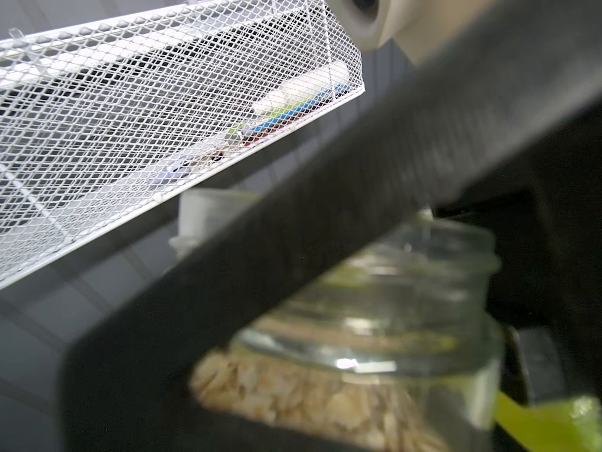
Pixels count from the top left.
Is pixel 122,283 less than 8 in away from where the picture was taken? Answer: no
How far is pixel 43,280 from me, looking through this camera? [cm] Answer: about 27.5 cm
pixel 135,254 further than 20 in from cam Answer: no
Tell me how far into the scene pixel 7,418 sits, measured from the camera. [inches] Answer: about 11.6 in
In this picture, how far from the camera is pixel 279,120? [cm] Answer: about 25.9 cm
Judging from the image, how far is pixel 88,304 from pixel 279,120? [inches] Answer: about 12.1 in
